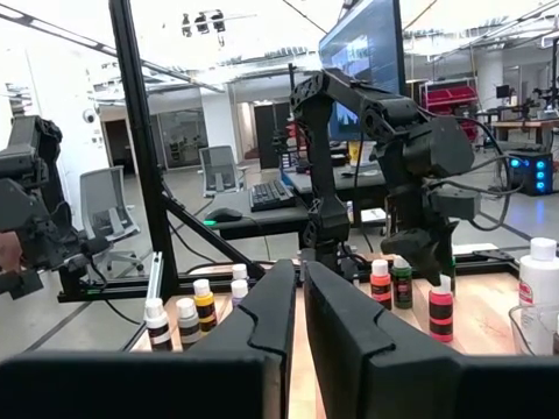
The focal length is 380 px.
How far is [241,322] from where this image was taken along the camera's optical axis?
69mm

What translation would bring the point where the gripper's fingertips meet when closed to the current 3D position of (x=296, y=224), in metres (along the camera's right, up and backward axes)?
(0.046, -0.027, -1.104)

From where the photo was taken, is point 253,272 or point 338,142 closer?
point 253,272

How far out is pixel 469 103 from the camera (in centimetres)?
530.4

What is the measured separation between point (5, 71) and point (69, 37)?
95.9 cm

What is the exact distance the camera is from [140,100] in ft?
2.558

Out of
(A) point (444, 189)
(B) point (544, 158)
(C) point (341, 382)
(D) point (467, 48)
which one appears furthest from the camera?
(D) point (467, 48)

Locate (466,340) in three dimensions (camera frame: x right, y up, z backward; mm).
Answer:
(290, -204, -600)

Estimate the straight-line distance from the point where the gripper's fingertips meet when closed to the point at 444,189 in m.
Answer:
0.499

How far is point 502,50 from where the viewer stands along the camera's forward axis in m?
5.230

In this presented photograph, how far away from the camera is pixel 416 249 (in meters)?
0.513

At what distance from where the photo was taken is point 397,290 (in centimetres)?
69.9

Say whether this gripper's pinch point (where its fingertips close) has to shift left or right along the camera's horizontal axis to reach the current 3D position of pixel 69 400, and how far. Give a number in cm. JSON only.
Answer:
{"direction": "left", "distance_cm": 2.7}

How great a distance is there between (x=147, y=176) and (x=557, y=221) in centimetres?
403.8

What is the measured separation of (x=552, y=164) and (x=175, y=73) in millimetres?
4834

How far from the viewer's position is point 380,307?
76mm

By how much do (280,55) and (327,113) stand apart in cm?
480.3

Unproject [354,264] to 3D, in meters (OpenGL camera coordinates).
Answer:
(0.164, -0.122, -0.844)

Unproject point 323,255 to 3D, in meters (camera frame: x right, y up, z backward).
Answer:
(0.092, -0.099, -0.821)

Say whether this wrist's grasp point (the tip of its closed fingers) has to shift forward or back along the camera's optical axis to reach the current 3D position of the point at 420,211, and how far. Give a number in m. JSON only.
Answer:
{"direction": "forward", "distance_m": 0.444}

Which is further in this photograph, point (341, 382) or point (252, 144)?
point (252, 144)

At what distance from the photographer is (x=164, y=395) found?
0.036 metres

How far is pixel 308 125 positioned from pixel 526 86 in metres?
5.867

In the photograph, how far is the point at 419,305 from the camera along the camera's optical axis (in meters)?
0.718

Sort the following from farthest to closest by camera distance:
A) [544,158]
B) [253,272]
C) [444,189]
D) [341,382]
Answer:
[544,158] → [253,272] → [444,189] → [341,382]

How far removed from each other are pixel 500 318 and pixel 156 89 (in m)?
5.272

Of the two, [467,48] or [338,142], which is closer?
[338,142]
